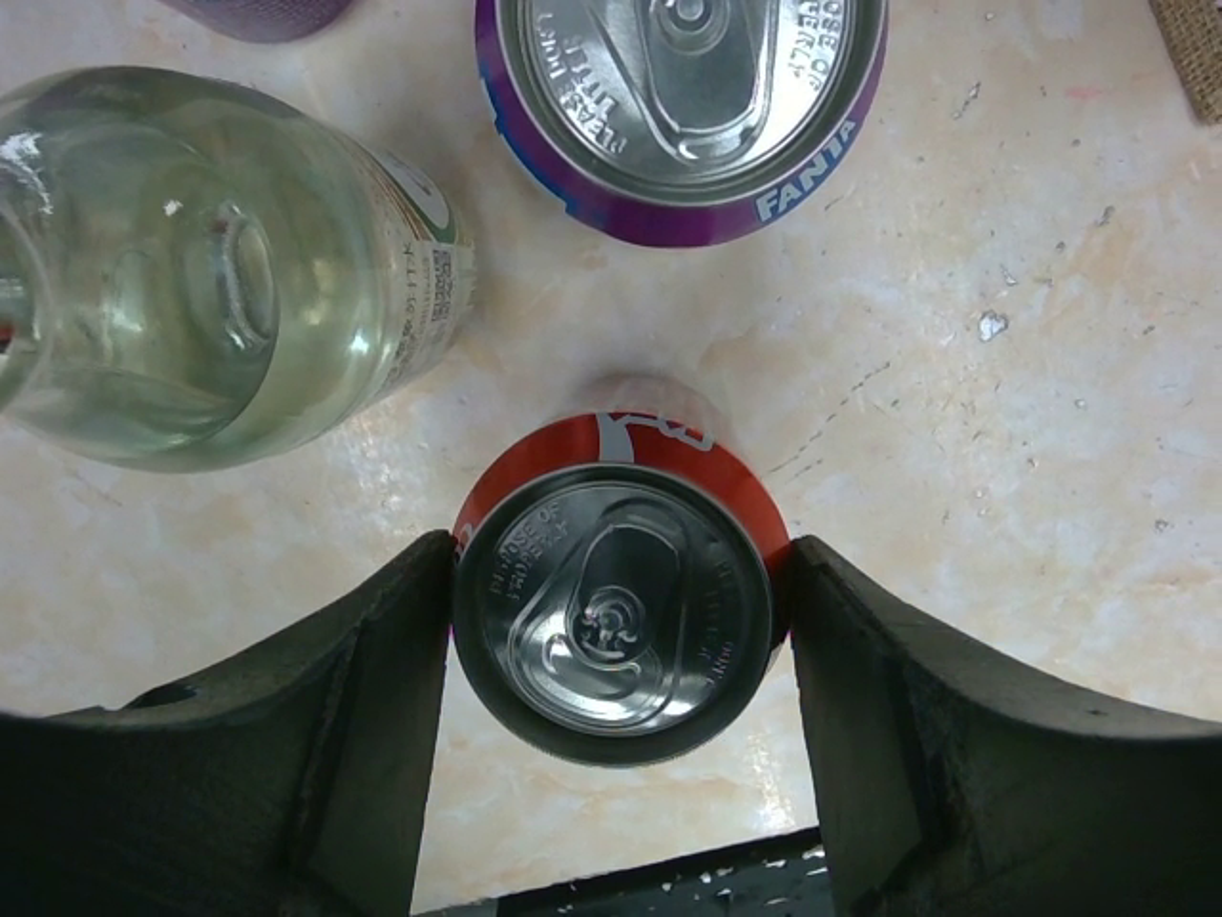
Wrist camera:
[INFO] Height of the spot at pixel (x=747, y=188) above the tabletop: 109 millimetres
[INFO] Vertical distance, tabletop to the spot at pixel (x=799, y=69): 110 millimetres
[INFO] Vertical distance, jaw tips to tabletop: 89 millimetres
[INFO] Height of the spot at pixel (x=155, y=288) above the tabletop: 137 millimetres
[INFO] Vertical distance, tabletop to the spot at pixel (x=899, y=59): 0 millimetres
